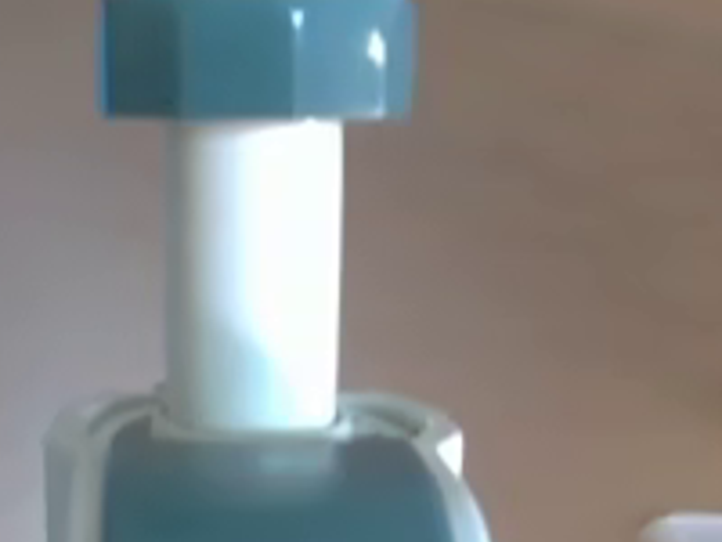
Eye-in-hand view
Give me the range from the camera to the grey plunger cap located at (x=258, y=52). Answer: 0.069 meters
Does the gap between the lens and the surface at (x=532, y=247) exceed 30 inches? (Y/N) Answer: N
